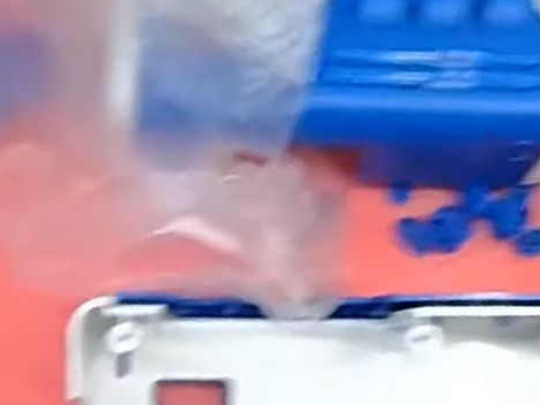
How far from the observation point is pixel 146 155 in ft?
1.099

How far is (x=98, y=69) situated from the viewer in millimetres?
332

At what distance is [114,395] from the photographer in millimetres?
322

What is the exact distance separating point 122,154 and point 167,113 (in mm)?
25

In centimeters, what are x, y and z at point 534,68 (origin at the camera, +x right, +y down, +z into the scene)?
(9.7, -4.9, 34.9)

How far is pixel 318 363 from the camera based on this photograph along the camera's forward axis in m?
0.328

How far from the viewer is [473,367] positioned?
13.21 inches

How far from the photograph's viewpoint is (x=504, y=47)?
1.152 ft

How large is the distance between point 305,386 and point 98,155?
0.115 metres

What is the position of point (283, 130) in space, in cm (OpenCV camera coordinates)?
(0.4, -2.6, 33.2)

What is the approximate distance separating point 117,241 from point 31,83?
0.222 ft

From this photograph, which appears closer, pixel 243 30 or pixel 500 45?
pixel 243 30

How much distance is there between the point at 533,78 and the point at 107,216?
0.166 m

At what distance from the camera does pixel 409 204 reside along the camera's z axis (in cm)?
38.6

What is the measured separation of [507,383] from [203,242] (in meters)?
0.126

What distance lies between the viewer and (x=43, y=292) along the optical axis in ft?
1.122

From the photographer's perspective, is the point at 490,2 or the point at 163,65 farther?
the point at 490,2

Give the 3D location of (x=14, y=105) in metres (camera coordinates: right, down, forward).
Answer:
(-0.098, -0.037, 0.340)

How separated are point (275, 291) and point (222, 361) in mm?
46

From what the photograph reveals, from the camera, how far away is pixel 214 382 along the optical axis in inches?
12.85

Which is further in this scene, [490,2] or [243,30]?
[490,2]
